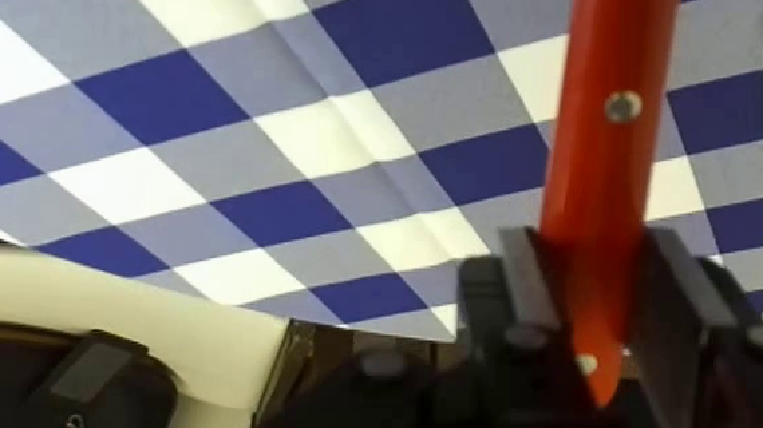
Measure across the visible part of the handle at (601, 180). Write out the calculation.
Physical size: about 1.5 cm
Edge pixels: (547, 172), (646, 187)
Apparent size = sqrt((646 - 547)^2 + (187 - 172)^2) = 100 px
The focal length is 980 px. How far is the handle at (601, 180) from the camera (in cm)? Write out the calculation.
Depth = focal length * physical size / apparent size = 980 * 1.5 / 100 = 14.7 cm
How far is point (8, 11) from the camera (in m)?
0.29
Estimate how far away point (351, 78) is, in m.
0.32
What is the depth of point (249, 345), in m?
0.85
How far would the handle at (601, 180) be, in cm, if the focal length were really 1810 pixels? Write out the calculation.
Depth = focal length * physical size / apparent size = 1810 * 1.5 / 100 = 27.1 cm
